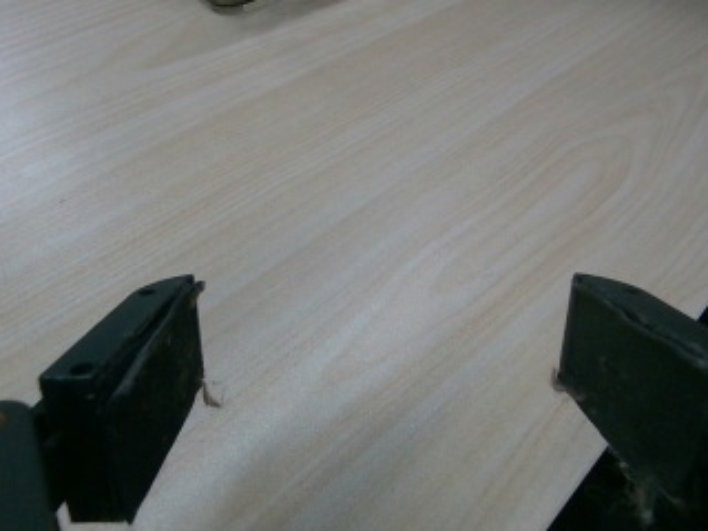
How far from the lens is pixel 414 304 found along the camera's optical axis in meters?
0.159

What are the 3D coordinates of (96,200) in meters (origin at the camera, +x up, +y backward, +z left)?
(0.024, -0.174, 0.094)

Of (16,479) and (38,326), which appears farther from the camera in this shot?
(38,326)

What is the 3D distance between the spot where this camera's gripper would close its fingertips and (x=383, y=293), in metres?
0.046

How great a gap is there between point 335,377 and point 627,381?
80 mm

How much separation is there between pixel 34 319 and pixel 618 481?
174 mm

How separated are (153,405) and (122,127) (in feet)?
0.526

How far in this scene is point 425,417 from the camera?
0.137m

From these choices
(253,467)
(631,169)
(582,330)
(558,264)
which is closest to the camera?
(582,330)

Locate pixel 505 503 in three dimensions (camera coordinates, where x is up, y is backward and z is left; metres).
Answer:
(-0.062, -0.125, -0.039)

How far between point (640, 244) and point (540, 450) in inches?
3.73

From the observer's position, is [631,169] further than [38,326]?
Yes

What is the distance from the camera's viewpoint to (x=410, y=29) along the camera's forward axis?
0.258 metres

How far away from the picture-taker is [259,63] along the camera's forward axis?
0.755ft

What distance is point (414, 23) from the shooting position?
262 millimetres

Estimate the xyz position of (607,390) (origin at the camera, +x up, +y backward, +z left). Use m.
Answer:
(-0.023, -0.087, -0.046)

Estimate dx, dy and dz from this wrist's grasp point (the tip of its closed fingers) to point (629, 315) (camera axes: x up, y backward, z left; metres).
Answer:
(-0.001, 0.032, -0.039)

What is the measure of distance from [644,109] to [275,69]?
179mm

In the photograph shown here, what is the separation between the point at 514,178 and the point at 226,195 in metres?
0.115

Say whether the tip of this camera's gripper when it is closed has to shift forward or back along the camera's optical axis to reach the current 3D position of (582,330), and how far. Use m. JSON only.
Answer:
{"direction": "back", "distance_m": 0.020}

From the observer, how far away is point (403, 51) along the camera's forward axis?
24.5 cm

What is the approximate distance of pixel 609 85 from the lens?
24.3cm

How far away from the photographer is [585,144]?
0.214m

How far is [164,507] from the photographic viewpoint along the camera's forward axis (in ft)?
0.387

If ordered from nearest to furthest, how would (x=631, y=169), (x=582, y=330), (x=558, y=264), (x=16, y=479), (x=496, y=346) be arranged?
(x=16, y=479)
(x=582, y=330)
(x=496, y=346)
(x=558, y=264)
(x=631, y=169)

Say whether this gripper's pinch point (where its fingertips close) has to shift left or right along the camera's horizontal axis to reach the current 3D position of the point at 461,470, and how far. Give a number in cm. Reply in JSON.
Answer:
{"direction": "right", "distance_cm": 2.1}

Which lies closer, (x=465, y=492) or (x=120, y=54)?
(x=465, y=492)
